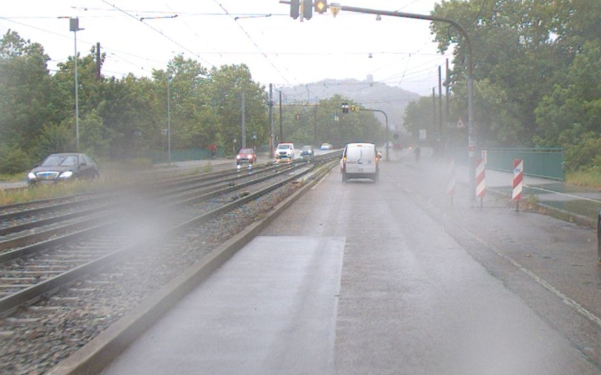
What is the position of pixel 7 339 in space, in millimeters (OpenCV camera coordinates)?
(-2335, 1156, 8410)

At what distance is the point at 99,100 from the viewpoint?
2962 inches

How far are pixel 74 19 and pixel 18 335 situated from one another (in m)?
26.8

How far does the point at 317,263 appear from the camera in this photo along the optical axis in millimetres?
13489

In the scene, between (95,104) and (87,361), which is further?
(95,104)

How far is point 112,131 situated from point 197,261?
6138cm

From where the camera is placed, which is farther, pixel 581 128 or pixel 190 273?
pixel 581 128

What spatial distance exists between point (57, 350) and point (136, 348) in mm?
746

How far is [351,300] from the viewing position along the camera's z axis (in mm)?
10080

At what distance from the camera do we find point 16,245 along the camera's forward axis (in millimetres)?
16624

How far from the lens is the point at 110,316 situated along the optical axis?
881 centimetres

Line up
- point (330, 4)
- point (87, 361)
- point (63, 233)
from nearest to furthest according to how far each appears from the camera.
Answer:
point (87, 361) < point (63, 233) < point (330, 4)

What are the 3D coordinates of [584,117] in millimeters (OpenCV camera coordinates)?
(13588, -3162, 47742)

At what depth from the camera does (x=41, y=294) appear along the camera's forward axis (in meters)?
10.7

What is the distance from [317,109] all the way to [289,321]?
22.6m

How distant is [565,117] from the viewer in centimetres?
4659

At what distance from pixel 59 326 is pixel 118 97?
67560mm

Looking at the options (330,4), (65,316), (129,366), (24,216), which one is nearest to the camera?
(129,366)

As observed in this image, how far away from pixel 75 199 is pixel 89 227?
11770mm

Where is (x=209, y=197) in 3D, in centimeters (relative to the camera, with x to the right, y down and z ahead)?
(-281, 30, 3189)

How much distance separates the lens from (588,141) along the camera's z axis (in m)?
42.2

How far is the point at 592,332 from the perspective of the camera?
8.46 m

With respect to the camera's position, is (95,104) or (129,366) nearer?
(129,366)
